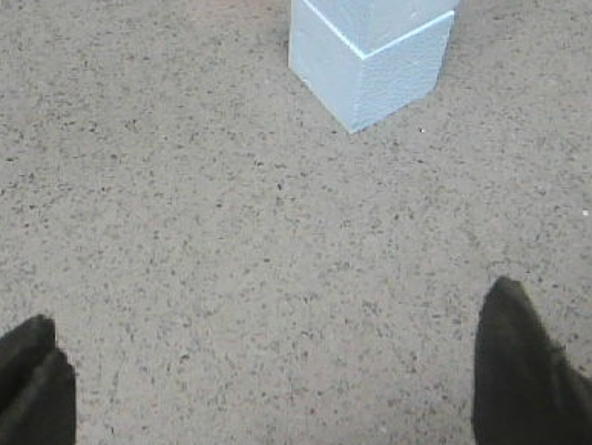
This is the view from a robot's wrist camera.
In this photo, of the spot at pixel (x=505, y=177) and the spot at pixel (x=399, y=438), the more distant one is the spot at pixel (x=505, y=177).
The spot at pixel (x=8, y=118) has a depth from the camera of 40.9 cm.
The depth at the spot at pixel (x=404, y=246) is 37.2 cm.
The depth at the spot at pixel (x=184, y=339) is 34.4 cm.
The image puts the spot at pixel (x=108, y=178) at a depth of 39.0 cm.
